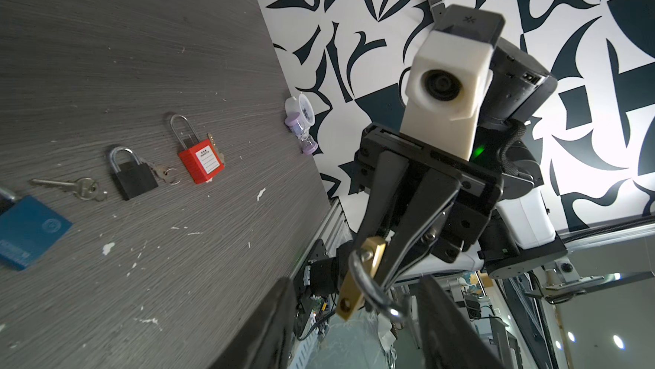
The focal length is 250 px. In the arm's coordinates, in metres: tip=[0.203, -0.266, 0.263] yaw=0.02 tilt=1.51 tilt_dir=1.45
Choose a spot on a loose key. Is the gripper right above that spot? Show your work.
Loose key: pixel (65, 185)
Spot straight below the gripper: below the picture
Gap right in the picture ~ -0.053 m
Gap up in the picture ~ 0.113 m
Picture right, in the arm's axes = (cos(yaw), sin(yaw)) = (cos(0.02), sin(0.02)) = (1.000, 0.020)
Picture up, in the arm's axes = (-sin(yaw), cos(yaw)) = (-0.020, 1.000)
Move = gap right * picture right + gap up * picture up = -0.053 * (1.000, 0.020) + 0.113 * (-0.020, 1.000) = (-0.055, 0.112) m
New position = tip + move = (0.203, -0.266) + (-0.055, 0.112) = (0.148, -0.154) m
Distance to move = sqrt((-0.055)**2 + 0.112**2) = 0.125 m
Lined up (within 0.02 m)? 0.125 >= 0.02, so no
